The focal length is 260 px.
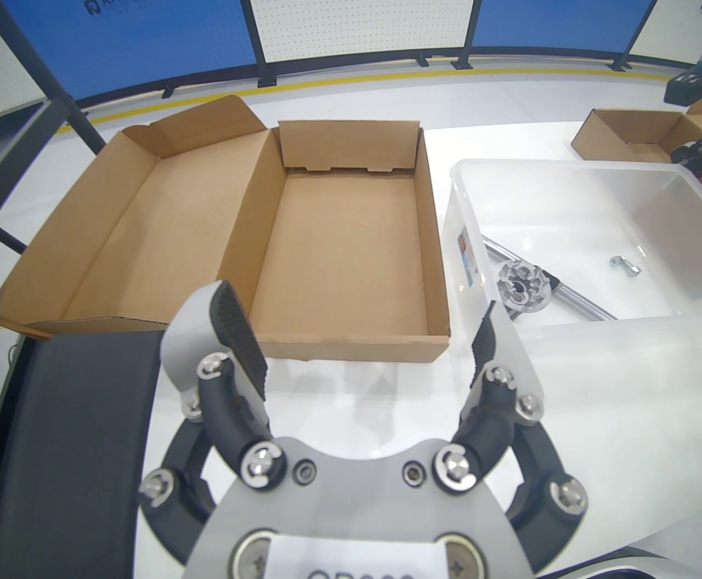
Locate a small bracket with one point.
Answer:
(624, 265)

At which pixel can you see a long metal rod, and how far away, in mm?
[582, 302], 274 mm

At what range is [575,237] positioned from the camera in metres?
0.34

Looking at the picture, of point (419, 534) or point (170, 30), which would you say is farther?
point (170, 30)

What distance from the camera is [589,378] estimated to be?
252 millimetres

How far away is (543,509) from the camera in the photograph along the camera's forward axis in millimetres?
60

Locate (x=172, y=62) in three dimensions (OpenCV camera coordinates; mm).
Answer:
(-860, -1164, 1246)

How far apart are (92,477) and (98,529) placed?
4.7cm

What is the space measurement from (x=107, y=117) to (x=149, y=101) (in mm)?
225

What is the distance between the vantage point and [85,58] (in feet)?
3.68

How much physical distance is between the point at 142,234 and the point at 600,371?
0.54 m

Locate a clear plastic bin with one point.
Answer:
[571, 163]

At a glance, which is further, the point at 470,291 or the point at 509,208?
the point at 509,208

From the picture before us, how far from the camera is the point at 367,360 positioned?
0.27 metres

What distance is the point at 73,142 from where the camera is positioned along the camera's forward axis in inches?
49.08

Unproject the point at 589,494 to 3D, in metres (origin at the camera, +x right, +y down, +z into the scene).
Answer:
(0.220, 0.181, 0.207)

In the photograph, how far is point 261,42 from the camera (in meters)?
1.28

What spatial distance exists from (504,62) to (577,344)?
2005mm

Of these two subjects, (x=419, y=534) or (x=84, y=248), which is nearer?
(x=419, y=534)

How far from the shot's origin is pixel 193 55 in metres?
1.25

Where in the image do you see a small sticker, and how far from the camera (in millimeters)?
(465,249), 256 millimeters
